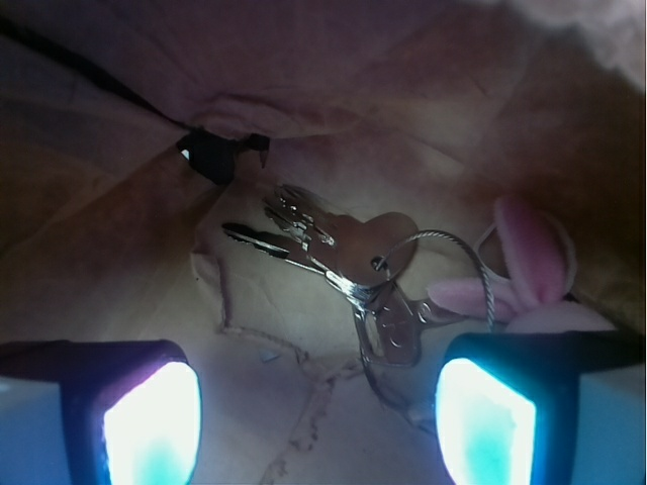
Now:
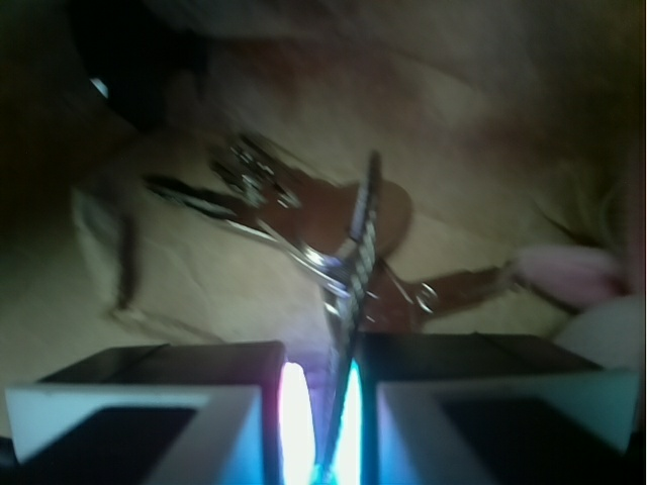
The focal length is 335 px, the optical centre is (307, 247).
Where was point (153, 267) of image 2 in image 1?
[240, 293]
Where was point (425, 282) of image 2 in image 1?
[424, 300]
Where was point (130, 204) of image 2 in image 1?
[219, 247]
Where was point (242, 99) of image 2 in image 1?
[293, 165]
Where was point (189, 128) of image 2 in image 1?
[254, 185]
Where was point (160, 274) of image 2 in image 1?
[246, 298]
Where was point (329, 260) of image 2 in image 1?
[361, 287]
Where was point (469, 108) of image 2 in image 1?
[464, 175]
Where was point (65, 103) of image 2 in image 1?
[161, 172]
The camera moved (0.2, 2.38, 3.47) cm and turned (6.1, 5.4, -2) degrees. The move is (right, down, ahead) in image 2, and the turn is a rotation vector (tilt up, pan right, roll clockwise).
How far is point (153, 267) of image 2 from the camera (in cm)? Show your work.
Same point in image 1: (240, 293)
Lens distortion: small
Without the rotation = (240, 293) rotated by (-6.1, -5.4, 2) degrees = (202, 329)
Shift in y = 329 - 267 = 62 px
Pixels from centre = 329 - 247 = 82 px
Depth = (focal length * move down - pixels from centre * move ahead) / shift = (335 * 2.38 - 82 * 3.47) / 62 = (797.3 - 284.54) / 62 = 512.76 / 62 = 8.3 cm
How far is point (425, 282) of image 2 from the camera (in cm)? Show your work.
Same point in image 1: (424, 300)
Lens distortion: small
Without the rotation = (424, 300) rotated by (-6.1, -5.4, 2) degrees = (389, 339)
Shift in y = 339 - 282 = 57 px
Pixels from centre = 339 - 247 = 92 px
Depth = (focal length * move down - pixels from centre * move ahead) / shift = (335 * 2.38 - 92 * 3.47) / 57 = (797.3 - 319.24) / 57 = 478.06 / 57 = 8.4 cm
